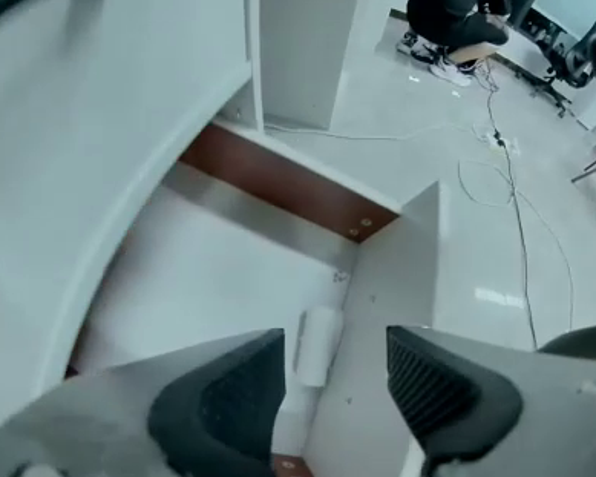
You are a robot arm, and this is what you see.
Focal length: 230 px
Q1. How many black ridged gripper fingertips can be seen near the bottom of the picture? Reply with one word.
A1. Two

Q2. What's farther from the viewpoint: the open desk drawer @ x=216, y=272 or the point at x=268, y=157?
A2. That's the open desk drawer @ x=216, y=272.

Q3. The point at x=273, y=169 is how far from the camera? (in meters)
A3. About 0.21 meters.

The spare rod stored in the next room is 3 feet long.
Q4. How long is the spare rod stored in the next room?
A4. 3 feet

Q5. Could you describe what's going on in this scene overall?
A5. A gripper with two dark, ridged fingertips hovers over an open white compartment that has a reddish-brown panel and a white, roughly cylindrical object inside. Beyond it, cables trail across a pale, shiny floor. A person in dark clothes is crouching near the top right, close to some dark chairs.

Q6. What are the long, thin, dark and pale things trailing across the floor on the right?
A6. Cables

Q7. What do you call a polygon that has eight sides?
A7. An octagon

